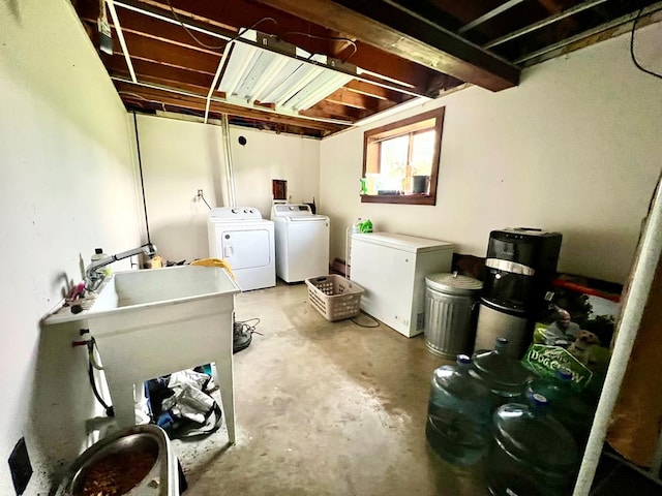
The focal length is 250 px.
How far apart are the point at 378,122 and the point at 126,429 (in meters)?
3.53

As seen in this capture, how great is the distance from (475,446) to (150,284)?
6.62 ft

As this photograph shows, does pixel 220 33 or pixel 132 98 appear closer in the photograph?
pixel 220 33

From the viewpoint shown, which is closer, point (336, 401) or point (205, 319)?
point (205, 319)

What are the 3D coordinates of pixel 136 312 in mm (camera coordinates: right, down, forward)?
(-781, 259, 1020)

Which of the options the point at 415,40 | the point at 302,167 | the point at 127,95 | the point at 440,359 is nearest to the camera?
the point at 415,40

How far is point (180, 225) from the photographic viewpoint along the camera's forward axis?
148 inches

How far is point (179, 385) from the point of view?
1614mm

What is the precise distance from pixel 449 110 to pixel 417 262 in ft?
4.92

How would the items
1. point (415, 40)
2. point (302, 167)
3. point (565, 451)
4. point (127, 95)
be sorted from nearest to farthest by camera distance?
point (565, 451) < point (415, 40) < point (127, 95) < point (302, 167)

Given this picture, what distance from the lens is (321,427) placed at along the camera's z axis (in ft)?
4.86

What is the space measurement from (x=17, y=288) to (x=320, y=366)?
5.64 feet

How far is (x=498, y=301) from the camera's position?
5.84 ft

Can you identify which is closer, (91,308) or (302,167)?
(91,308)

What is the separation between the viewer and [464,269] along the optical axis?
2.39 metres

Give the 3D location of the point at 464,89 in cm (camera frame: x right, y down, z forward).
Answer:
(120, -142, 227)

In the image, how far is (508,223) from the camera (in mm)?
2068

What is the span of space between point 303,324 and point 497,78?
2635 mm

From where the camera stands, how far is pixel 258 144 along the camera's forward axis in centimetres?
405

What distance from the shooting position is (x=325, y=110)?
338 centimetres

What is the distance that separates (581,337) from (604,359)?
0.42ft

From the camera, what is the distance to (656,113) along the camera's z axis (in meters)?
1.39

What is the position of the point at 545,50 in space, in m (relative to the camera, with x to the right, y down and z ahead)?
(1.45, -1.34, 1.72)
